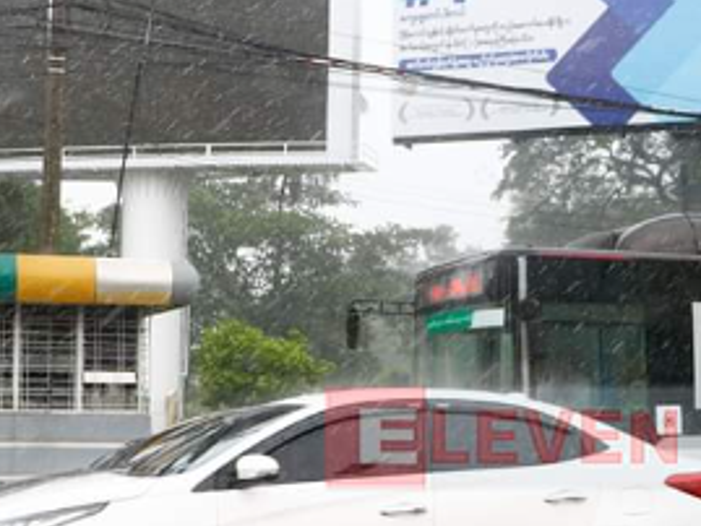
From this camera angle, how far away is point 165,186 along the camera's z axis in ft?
113

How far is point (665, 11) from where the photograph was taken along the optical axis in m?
32.7

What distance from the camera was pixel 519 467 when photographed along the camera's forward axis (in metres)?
8.37

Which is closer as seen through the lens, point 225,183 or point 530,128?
point 530,128

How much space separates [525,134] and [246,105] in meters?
6.05

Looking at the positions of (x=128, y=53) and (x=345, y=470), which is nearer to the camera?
(x=345, y=470)

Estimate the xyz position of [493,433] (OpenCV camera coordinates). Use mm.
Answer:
(806, 960, 8467)

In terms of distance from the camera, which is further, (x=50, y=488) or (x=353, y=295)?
(x=353, y=295)

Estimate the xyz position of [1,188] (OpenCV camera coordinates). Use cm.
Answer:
(-951, -202, 4131)

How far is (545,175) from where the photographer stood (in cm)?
5404

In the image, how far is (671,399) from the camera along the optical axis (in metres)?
14.2

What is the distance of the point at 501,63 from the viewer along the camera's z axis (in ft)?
110

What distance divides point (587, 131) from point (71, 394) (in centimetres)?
1709

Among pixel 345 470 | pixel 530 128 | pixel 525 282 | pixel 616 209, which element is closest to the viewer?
pixel 345 470

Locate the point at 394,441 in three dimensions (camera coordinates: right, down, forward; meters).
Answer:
(0.24, 0.98, 8.26)

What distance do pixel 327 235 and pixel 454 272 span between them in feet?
133

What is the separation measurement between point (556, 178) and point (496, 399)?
45698 mm

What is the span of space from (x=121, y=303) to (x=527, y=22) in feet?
59.6

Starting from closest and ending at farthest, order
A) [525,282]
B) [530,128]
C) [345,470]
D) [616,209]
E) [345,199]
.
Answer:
[345,470], [525,282], [530,128], [616,209], [345,199]

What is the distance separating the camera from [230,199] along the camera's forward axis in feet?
188

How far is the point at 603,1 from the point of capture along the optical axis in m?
32.9

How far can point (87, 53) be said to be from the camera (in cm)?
3365

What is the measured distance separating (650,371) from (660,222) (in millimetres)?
1650
